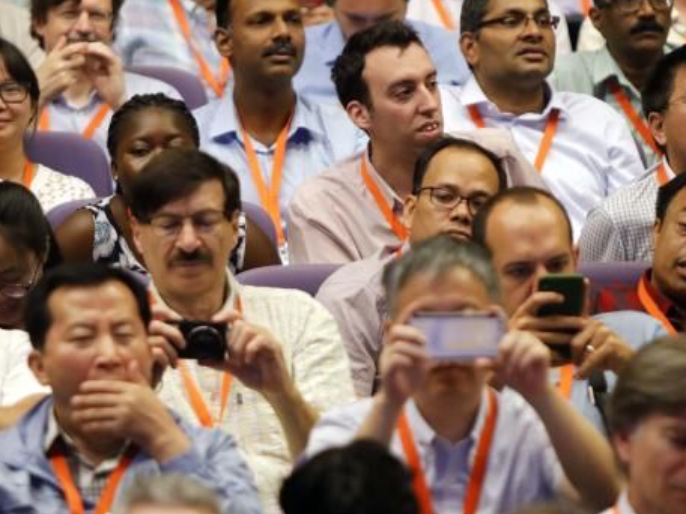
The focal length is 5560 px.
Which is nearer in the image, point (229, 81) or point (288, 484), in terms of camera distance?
point (288, 484)

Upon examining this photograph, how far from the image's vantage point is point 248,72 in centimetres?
1364

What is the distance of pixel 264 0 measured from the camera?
13696 millimetres

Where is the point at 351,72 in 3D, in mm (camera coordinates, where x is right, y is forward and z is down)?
(19, 12712, -421)

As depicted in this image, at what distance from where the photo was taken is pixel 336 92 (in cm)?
1448

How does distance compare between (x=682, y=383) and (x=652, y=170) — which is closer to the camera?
(x=682, y=383)

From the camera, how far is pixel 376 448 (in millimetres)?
8210

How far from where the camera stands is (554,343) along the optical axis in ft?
31.3

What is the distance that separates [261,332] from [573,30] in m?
6.39

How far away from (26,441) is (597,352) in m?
1.08

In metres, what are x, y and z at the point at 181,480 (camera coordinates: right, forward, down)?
(-0.22, 7.55, 0.30)

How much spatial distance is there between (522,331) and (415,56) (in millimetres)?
3267

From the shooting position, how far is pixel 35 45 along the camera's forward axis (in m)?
14.8

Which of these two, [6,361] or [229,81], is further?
[229,81]

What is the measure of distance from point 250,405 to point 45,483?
1.14m

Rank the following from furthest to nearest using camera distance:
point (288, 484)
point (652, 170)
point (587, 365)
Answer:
1. point (652, 170)
2. point (587, 365)
3. point (288, 484)

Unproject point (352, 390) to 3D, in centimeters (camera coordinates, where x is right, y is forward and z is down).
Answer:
(2, 1034, 25)

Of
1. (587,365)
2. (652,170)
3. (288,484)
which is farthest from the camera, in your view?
(652,170)

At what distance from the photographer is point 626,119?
13.8m

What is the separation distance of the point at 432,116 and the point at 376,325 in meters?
1.60

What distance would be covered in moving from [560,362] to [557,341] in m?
0.05

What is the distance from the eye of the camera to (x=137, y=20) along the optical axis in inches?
619

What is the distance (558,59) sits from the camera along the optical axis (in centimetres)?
1457
